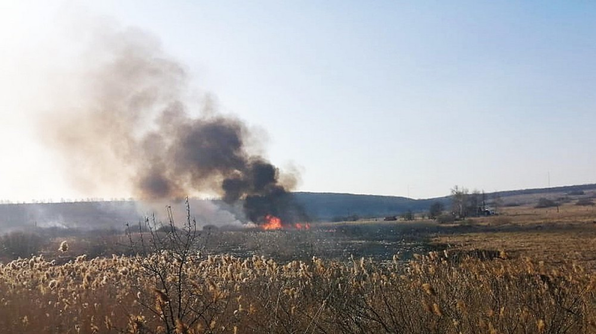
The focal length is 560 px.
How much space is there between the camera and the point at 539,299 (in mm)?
6090

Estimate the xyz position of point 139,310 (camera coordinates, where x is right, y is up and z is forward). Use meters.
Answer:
(-2.22, -2.02, 7.82)

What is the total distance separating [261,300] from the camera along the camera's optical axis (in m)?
6.97

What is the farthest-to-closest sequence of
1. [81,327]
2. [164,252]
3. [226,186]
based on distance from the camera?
1. [226,186]
2. [81,327]
3. [164,252]

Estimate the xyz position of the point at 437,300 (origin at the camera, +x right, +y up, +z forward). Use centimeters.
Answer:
(137, -130, 545)

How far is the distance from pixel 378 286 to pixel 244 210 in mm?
52104

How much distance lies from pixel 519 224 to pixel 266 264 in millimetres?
46466

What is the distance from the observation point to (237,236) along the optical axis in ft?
121

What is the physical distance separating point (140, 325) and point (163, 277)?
0.46 metres

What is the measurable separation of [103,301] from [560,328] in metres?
6.62

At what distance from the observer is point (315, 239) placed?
30719mm

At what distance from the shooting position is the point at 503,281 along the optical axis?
23.5 ft

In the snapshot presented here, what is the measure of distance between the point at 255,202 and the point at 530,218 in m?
31.7

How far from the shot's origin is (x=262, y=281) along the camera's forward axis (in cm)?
827

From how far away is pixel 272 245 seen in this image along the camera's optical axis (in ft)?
86.3

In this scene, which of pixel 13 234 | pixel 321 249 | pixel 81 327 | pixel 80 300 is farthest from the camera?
pixel 13 234

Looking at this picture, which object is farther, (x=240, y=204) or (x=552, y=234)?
(x=240, y=204)

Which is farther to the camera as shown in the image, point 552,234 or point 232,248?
point 552,234

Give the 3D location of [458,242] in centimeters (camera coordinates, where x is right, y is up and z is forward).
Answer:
(827, -388, 2873)

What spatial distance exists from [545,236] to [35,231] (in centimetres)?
4472

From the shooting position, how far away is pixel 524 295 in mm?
6559

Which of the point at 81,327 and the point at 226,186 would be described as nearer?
the point at 81,327

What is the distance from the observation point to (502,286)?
7.03 meters
